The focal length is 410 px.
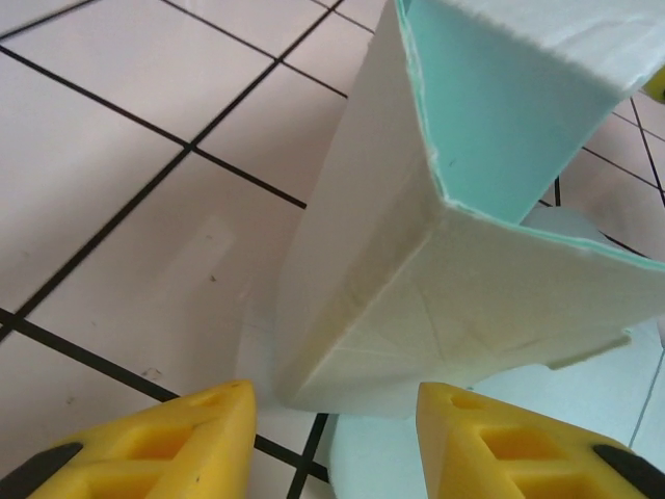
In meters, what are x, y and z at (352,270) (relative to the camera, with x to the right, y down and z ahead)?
(0.004, 0.003, 0.072)

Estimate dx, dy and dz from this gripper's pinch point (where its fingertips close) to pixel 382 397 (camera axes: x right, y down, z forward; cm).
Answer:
(1.4, 0.9, 2.7)

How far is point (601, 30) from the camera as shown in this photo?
66mm

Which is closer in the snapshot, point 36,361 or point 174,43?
point 36,361

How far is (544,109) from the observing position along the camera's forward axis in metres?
0.061

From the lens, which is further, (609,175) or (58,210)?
(609,175)

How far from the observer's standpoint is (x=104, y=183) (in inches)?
6.41

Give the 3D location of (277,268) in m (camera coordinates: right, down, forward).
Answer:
(-0.021, 0.007, 0.167)

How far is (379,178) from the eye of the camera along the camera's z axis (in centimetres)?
6.5

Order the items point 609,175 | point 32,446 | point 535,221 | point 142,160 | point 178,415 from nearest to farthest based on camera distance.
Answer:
1. point 178,415
2. point 32,446
3. point 142,160
4. point 535,221
5. point 609,175

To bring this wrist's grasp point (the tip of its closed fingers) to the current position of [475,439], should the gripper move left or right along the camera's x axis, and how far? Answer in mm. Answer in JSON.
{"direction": "right", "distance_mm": 22}

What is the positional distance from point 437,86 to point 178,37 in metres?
0.214

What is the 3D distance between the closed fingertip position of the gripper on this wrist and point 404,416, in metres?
0.058

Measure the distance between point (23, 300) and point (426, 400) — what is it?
0.126 metres

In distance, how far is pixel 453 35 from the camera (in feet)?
0.215

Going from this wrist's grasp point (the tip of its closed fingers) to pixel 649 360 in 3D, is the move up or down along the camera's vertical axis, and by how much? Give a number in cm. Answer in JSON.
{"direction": "down", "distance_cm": 2.1}

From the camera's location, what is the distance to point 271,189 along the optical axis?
0.190 meters

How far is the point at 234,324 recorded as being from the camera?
148 mm

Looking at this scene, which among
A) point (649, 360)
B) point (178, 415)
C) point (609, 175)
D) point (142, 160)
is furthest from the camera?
point (609, 175)

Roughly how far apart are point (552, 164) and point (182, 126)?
6.86 inches

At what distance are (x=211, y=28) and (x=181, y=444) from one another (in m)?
0.249

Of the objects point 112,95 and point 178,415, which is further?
point 112,95

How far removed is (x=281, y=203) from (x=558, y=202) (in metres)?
0.190

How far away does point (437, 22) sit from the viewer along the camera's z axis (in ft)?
0.217

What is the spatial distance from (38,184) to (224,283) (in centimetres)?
7.9

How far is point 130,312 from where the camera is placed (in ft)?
0.452

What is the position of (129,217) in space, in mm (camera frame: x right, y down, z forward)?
(-78, -13, 158)
